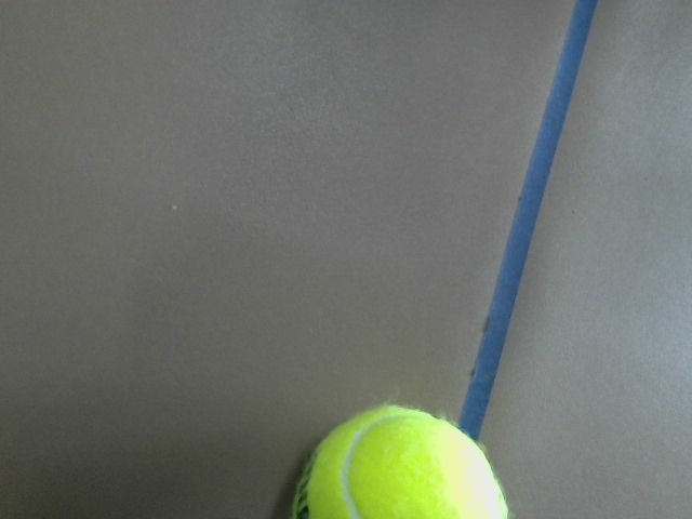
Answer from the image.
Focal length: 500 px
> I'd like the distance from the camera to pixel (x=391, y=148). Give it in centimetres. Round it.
20
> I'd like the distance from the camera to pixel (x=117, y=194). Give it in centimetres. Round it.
18
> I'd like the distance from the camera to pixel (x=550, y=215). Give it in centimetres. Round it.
22
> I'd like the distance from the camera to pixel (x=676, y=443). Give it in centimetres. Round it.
22
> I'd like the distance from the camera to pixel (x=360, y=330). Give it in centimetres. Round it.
20
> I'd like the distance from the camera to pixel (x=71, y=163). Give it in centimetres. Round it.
17
